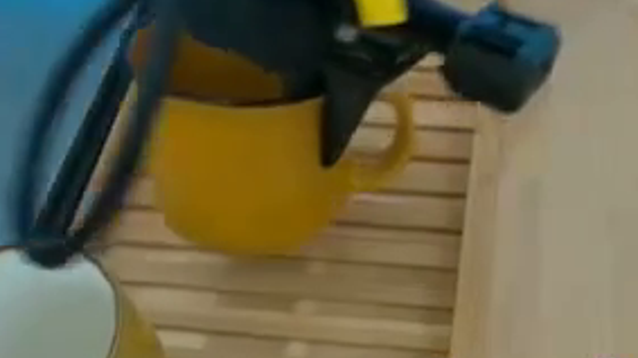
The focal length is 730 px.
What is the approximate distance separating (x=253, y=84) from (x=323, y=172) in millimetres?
55

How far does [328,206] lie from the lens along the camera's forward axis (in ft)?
1.339

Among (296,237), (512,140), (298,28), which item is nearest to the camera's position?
(298,28)

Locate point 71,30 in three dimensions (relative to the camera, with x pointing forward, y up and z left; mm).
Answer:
(2083, 375, 625)

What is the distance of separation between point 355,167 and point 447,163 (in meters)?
0.095

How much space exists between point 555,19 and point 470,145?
0.469 feet

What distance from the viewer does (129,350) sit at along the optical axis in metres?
0.325

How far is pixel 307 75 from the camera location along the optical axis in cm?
34.3

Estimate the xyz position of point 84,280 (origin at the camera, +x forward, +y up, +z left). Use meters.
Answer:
(0.334, -0.045, 0.099)

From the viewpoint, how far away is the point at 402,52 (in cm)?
31.0

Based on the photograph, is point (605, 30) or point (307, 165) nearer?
point (307, 165)

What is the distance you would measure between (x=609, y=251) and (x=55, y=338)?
0.307 m

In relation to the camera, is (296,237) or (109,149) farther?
(109,149)

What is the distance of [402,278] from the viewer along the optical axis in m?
0.438

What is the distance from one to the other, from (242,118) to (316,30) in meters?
0.085

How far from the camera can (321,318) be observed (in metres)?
0.431

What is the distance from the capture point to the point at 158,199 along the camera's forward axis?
42.2 cm

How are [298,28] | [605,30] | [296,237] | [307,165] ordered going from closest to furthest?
[298,28]
[307,165]
[296,237]
[605,30]

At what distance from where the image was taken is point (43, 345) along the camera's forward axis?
32.1cm

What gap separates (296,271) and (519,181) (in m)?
0.156

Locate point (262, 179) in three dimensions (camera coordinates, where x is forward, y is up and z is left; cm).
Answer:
(37.8, -0.1, 2.6)

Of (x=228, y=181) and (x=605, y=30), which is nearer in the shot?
(x=228, y=181)

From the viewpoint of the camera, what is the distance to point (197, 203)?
0.397 metres
